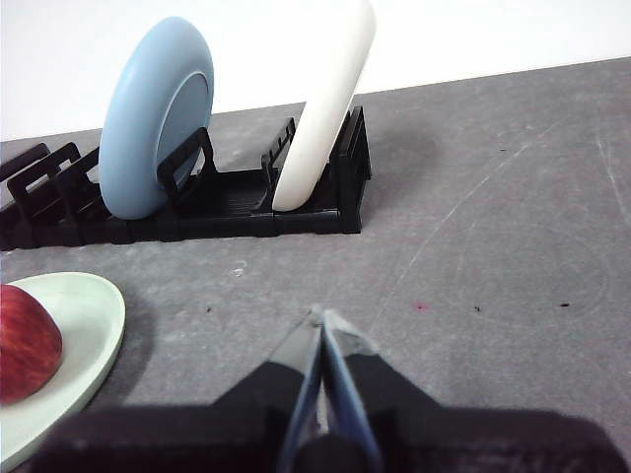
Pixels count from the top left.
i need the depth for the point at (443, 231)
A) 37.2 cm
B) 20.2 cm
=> A)
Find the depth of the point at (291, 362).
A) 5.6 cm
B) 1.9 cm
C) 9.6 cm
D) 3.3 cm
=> C)
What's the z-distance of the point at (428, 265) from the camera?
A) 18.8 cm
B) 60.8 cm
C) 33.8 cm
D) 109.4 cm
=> C)
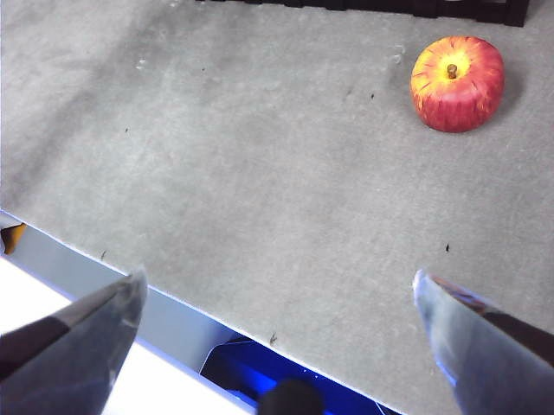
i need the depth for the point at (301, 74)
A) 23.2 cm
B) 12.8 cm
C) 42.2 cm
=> C)
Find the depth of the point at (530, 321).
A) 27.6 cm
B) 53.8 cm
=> A)
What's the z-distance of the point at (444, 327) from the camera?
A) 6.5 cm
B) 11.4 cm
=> B)
